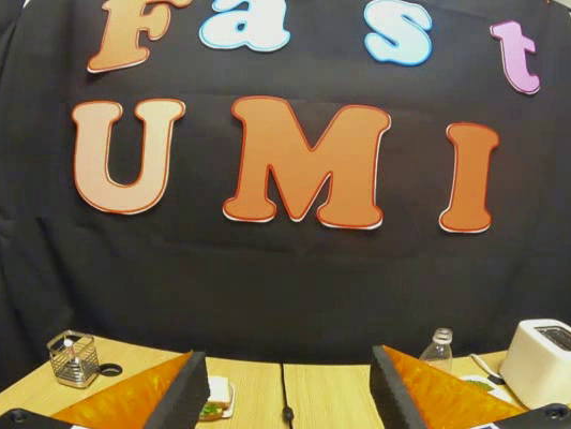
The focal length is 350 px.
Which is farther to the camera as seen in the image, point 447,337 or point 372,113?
point 372,113

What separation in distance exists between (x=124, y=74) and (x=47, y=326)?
2.622 ft

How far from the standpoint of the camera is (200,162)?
72.7 cm

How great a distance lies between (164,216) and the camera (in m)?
0.749

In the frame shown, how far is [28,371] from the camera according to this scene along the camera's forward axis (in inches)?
25.27

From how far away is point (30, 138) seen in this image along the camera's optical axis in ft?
2.339

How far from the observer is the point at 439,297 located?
30.14 inches

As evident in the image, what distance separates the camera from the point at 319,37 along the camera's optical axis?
0.702m

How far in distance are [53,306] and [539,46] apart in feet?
5.294

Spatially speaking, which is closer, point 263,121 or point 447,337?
point 447,337

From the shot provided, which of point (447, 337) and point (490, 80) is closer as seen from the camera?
point (447, 337)

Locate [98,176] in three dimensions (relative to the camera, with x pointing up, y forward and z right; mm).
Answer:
(99, 728, -449)

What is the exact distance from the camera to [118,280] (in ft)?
2.568

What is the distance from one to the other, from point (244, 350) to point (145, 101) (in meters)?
0.731

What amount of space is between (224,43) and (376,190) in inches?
20.84

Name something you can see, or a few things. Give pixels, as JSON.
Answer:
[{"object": "wire basket", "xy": [75, 359]}]

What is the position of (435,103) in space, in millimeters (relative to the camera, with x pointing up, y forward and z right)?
(290, 707, 353)

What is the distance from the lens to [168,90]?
28.11 inches
